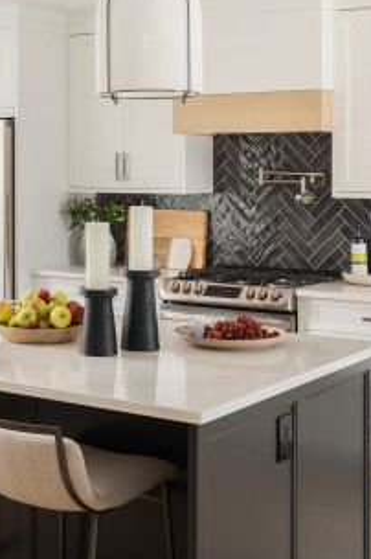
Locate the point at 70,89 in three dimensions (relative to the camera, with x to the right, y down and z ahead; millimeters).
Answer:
(-691, -1147, 6007)

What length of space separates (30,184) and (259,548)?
3.43 metres

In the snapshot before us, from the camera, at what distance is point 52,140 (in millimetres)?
5944

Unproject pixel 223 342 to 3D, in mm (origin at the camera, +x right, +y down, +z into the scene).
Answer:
(112, 189, 3091)

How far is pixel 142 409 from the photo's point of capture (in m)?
2.45

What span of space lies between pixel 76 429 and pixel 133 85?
1.01 meters

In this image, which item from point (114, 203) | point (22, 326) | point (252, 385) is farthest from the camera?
point (114, 203)

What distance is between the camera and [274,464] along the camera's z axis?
9.32 ft

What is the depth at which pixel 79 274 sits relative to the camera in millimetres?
5645

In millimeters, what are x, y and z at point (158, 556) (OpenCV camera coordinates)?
(-78, 770, 2903)

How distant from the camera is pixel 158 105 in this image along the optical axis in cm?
572

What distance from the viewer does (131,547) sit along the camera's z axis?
9.66 ft

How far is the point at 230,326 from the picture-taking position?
3166 mm

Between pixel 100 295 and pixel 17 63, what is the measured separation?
9.89ft

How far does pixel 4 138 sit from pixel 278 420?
130 inches

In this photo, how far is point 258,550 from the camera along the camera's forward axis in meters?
2.78

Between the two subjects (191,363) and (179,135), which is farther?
(179,135)

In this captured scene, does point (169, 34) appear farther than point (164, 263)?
No

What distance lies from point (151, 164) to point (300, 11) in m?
1.24

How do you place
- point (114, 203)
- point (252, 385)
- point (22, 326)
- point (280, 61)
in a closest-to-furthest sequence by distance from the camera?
1. point (252, 385)
2. point (22, 326)
3. point (280, 61)
4. point (114, 203)

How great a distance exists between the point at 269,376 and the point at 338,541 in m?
0.74

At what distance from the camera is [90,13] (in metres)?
5.84

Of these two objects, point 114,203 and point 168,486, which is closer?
point 168,486
